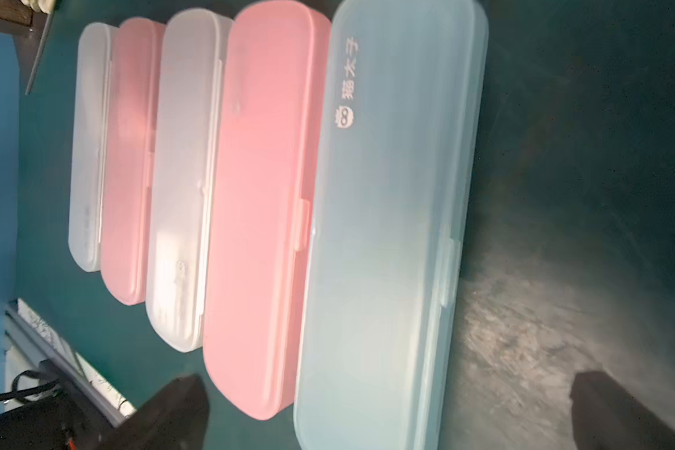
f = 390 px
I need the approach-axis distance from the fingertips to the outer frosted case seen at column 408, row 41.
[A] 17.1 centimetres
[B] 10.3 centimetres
B
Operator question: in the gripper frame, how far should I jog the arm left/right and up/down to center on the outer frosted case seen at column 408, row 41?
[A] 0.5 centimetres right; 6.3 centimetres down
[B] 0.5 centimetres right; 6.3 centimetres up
B
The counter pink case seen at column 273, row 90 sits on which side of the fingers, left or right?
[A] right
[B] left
B
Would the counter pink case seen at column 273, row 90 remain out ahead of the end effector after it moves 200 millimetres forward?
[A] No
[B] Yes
A
